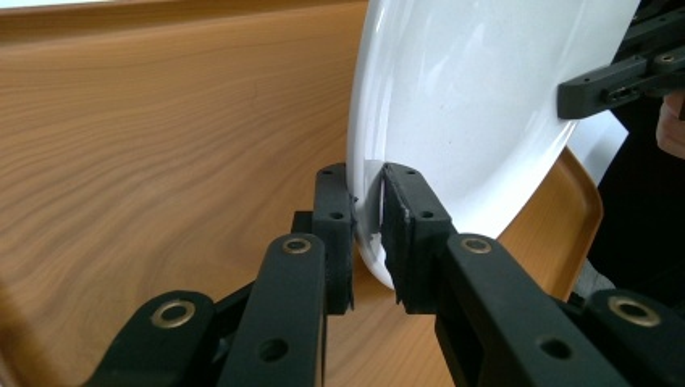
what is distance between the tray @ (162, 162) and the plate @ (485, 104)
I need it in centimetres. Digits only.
14.7

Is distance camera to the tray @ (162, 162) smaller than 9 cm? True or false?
False

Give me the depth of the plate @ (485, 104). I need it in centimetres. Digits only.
16.4

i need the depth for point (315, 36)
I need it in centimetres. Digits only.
23.2

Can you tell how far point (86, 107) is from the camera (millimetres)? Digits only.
143

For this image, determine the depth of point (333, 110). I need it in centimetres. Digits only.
21.0

